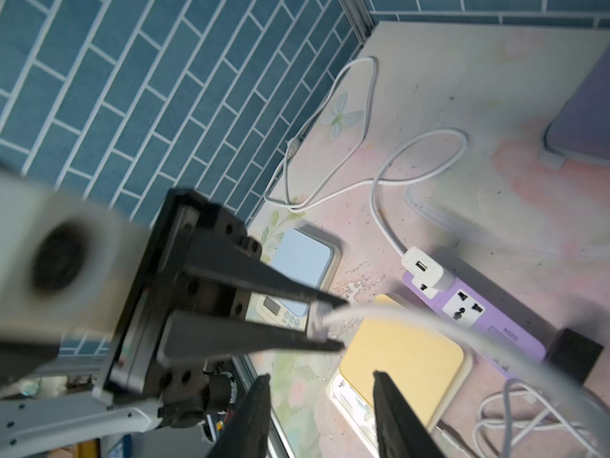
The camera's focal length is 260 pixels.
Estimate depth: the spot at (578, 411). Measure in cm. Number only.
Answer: 23.2
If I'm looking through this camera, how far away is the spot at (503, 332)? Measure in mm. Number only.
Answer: 264
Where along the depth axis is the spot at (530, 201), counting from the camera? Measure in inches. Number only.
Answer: 12.3
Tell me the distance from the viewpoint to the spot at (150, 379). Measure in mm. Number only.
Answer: 104
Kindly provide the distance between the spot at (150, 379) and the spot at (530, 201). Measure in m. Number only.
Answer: 0.413
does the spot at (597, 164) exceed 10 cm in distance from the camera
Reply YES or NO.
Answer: YES
